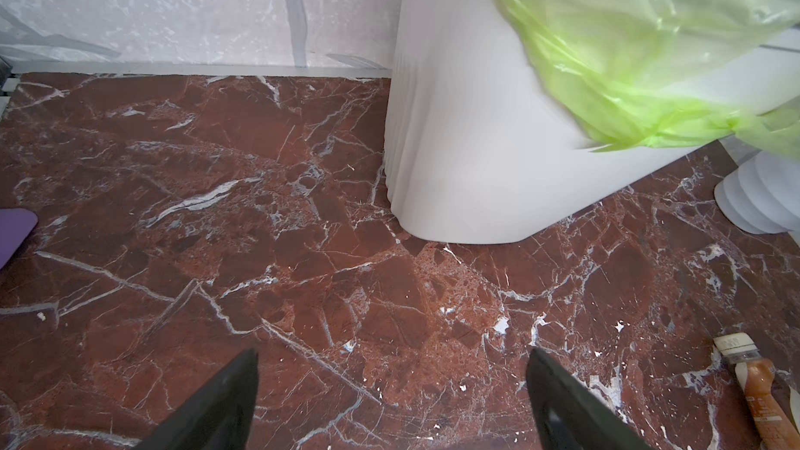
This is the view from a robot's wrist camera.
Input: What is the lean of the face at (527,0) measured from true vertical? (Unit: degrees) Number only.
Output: 22
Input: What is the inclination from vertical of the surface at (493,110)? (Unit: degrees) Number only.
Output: 6
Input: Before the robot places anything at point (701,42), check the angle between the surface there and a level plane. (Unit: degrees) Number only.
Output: 76
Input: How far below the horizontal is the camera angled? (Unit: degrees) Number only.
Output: 65
